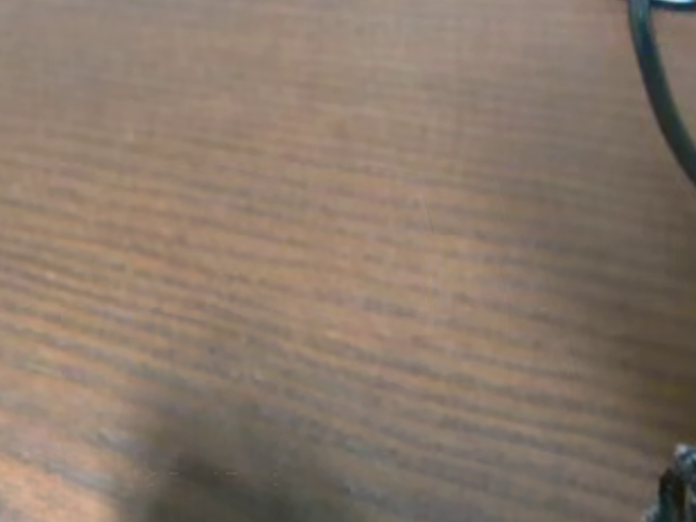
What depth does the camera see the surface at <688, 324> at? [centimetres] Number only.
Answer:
14.4
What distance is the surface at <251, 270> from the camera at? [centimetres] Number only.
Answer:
15.6
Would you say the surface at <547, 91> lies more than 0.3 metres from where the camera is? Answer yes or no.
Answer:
No.
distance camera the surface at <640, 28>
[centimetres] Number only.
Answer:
18.0
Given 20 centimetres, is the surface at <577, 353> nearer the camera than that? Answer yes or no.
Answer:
Yes.
